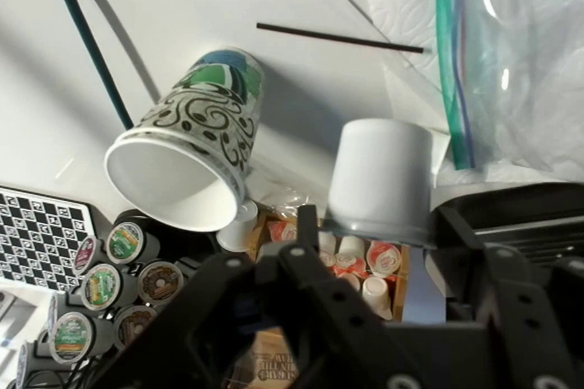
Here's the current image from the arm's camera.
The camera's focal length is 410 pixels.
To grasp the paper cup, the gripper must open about 8 centimetres.
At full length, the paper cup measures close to 12 centimetres.
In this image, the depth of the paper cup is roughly 26 centimetres.
